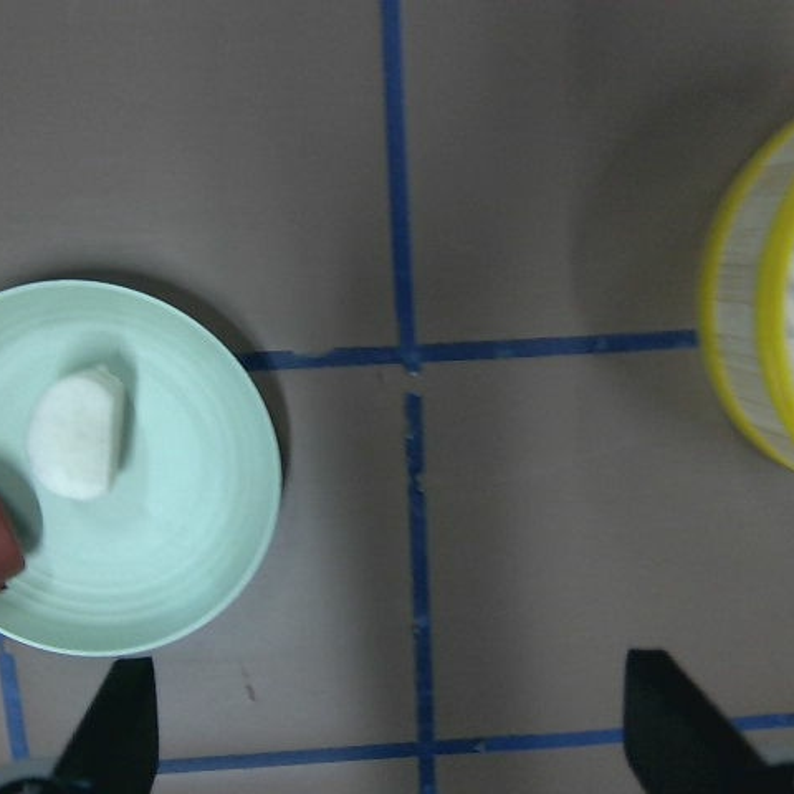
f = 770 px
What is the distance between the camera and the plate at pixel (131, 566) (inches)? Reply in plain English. Looks like 17.1 in.
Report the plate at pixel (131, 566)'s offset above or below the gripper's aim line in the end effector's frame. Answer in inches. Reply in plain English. Go 2.7 in down.
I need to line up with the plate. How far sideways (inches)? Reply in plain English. Should be 4.9 in left.
